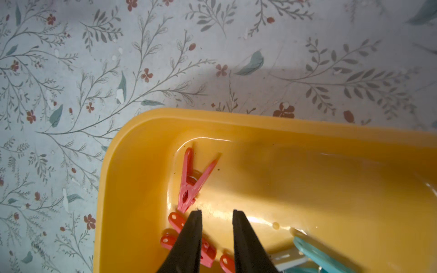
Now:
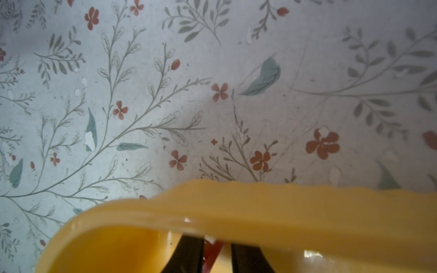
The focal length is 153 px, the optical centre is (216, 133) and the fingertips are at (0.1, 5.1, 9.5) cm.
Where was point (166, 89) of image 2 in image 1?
[183, 64]
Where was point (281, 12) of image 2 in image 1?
[269, 20]
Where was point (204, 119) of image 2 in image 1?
[208, 88]
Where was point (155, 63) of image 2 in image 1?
[177, 44]
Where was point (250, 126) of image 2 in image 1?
[239, 97]
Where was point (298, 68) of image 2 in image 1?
[275, 60]
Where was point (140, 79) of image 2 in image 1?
[164, 54]
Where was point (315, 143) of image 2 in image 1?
[279, 112]
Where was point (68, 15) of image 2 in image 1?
out of view
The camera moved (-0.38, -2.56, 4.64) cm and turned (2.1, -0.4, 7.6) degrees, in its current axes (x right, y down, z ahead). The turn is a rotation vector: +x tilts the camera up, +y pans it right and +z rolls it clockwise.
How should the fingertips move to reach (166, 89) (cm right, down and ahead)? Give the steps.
In image 1: (183, 64)
Lens distortion: small, but non-square pixels can throw off triangulation
Depth by eye ≈ 11.6 cm
Right of the camera ≈ -3.8 cm
Down from the camera ≈ -3.1 cm
Offset = (right, down, depth) - fingertips = (-3.8, -3.1, 11.6) - (0.1, 5.1, 9.5) = (-3.9, -8.2, 2.1) cm
Between the fingers? no
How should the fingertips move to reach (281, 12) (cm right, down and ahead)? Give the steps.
In image 1: (269, 20)
Lens distortion: small
Without the rotation = (269, 20) rotated by (-2.1, 0.4, -7.6) degrees = (254, 22)
Shift in x = 254 - 281 = -27 px
Pixels from centre = 254 - 216 = 38 px
Depth = (focal length · move right - pixels from centre · move ahead) / shift = (153 · (-0.38) - 38 · 4.64) / (-27) = (-58.14 - 176.32) / (-27) = -234.46 / (-27) = 8.7 cm
Right of the camera ≈ 3.7 cm
Down from the camera ≈ -6.4 cm
Offset = (right, down, depth) - fingertips = (3.7, -6.4, 8.7) - (0.1, 5.1, 9.5) = (3.6, -11.5, -0.8) cm
Between the fingers? no
